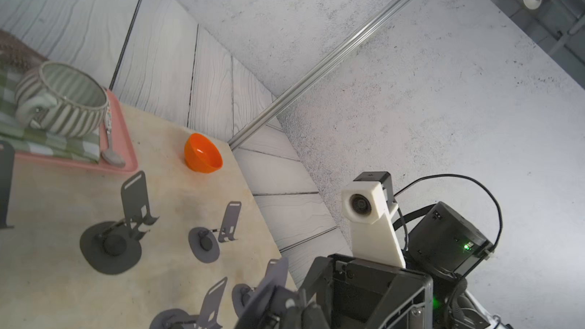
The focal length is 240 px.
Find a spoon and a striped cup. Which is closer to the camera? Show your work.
Spoon: at (110, 155), depth ≈ 45.1 cm
Striped cup: at (60, 98), depth ≈ 34.6 cm
Depths: 34.6 < 45.1
Closer: striped cup
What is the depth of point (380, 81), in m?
0.78
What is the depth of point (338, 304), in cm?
23.1
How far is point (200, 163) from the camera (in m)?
0.62
